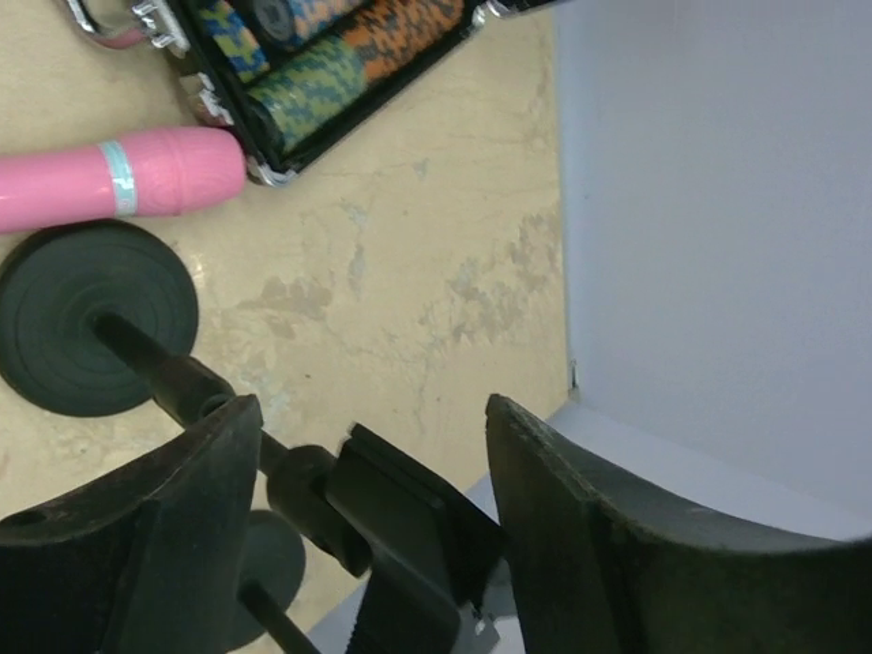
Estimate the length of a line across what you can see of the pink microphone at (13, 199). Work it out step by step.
True span ~ 3.2 cm
Opposite edges: (8, 157), (18, 230)
Apparent span = sqrt((18 - 8)**2 + (230 - 157)**2) = 74 px
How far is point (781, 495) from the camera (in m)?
0.58
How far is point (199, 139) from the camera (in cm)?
29.9
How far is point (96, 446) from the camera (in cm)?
34.4
